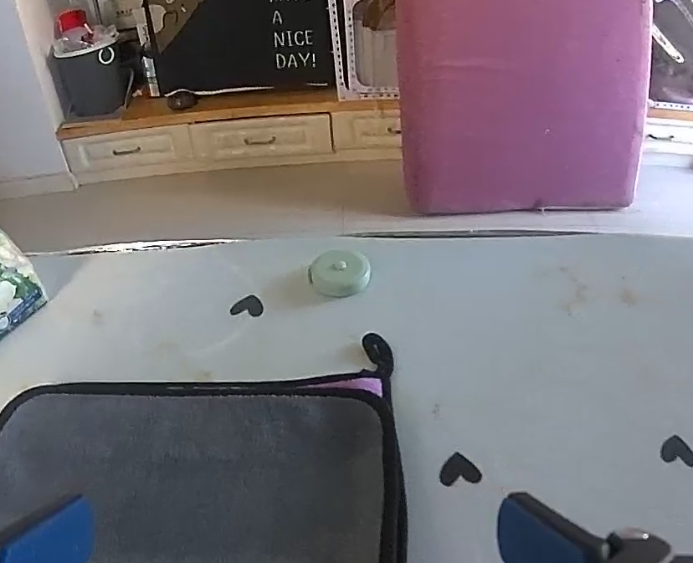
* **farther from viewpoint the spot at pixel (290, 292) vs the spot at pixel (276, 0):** the spot at pixel (276, 0)
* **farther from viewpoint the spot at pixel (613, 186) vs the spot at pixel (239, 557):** the spot at pixel (613, 186)
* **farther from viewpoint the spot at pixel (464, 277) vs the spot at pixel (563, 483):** the spot at pixel (464, 277)
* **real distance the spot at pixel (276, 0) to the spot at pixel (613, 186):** 120 cm
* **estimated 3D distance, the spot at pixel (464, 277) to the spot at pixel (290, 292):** 15 cm
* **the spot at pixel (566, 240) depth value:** 56 cm
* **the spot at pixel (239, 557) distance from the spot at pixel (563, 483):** 21 cm
